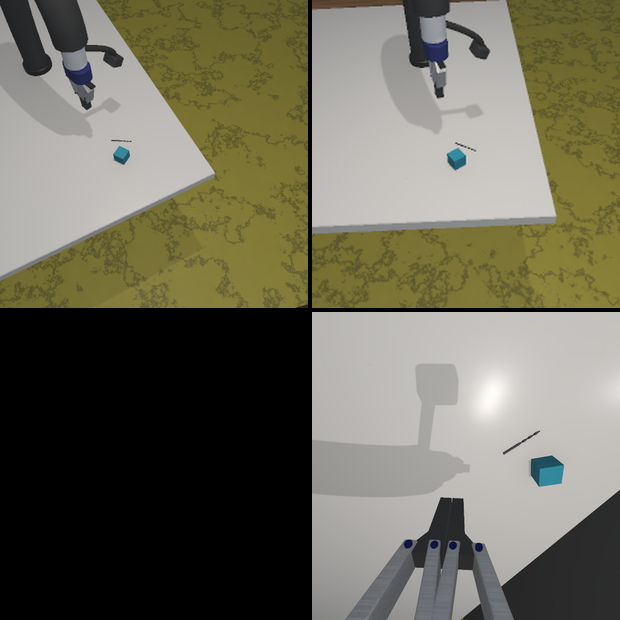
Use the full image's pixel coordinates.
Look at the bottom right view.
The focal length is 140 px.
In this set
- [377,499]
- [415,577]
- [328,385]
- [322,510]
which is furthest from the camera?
[415,577]

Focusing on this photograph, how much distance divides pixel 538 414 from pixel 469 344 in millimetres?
116

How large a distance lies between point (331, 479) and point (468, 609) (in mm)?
662

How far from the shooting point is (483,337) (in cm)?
14.3

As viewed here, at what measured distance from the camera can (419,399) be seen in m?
0.17

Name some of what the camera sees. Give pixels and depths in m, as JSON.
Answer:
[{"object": "cube", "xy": [547, 471], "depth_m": 0.184}]

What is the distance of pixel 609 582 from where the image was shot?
18.03 inches

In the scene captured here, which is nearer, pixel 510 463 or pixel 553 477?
pixel 553 477

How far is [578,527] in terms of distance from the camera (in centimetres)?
60.7

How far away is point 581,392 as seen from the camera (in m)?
0.16

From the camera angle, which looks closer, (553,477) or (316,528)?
(553,477)

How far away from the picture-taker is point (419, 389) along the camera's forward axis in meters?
0.17

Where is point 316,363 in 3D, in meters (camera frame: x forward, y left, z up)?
(0.160, 0.176, 0.120)

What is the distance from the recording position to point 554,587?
0.62m

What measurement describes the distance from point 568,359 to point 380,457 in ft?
0.92

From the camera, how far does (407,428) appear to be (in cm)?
19.3

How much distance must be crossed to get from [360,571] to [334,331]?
0.56 m

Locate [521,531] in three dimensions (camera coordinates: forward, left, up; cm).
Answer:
(29.3, -12.1, -14.1)
